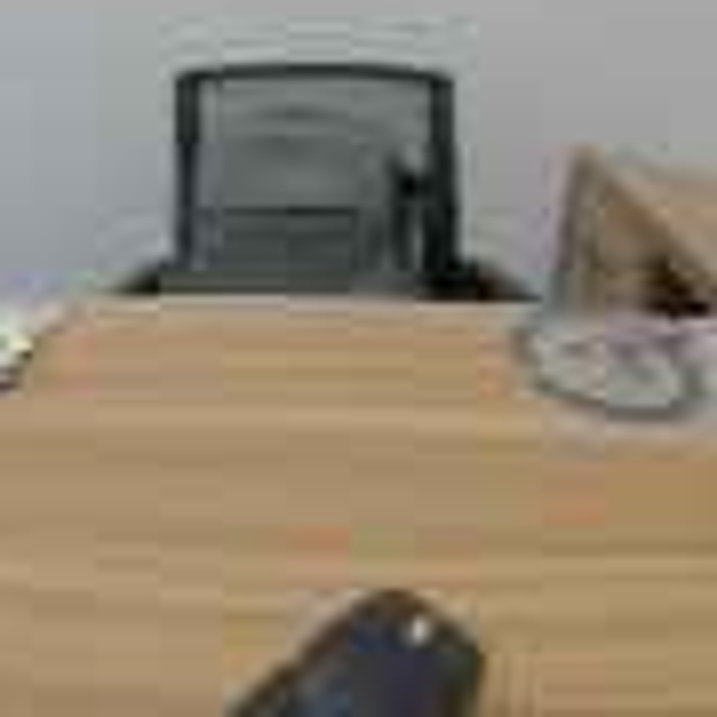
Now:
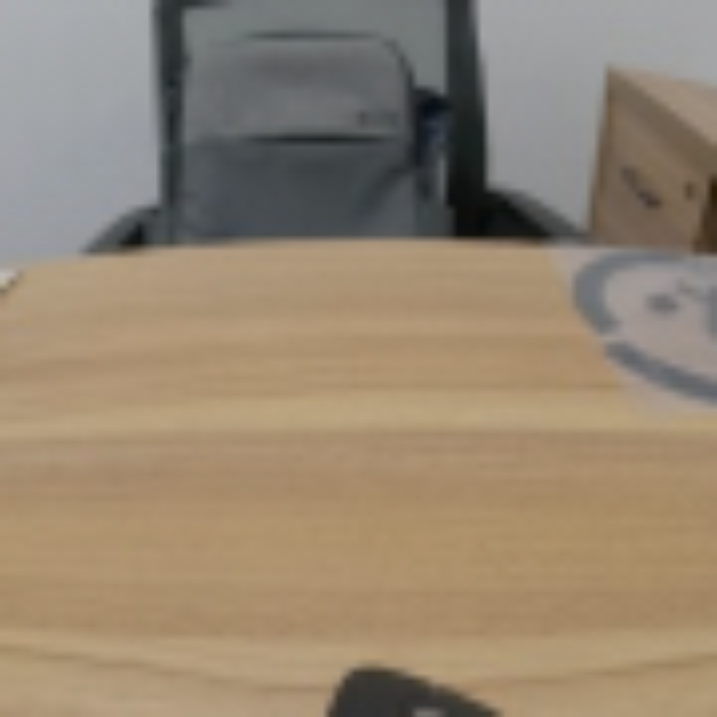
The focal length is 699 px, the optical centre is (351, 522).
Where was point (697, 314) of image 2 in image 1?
[606, 357]
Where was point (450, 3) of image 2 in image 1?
[433, 90]
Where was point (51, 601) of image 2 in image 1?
[118, 528]
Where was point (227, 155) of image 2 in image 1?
[233, 221]
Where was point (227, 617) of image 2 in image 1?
[246, 539]
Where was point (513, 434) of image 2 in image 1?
[451, 435]
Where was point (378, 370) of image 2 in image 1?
[355, 391]
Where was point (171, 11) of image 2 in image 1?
[188, 86]
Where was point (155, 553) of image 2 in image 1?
[194, 501]
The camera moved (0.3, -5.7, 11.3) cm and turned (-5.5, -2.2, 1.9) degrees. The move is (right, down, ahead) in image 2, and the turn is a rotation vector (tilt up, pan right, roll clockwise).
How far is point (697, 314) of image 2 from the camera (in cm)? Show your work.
In image 1: (606, 357)
Lens distortion: too large to triangulate
Estimated depth ≈ 37.4 cm
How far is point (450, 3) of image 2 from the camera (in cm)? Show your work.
In image 1: (433, 90)
Lens distortion: too large to triangulate
Estimated depth ≈ 72.4 cm
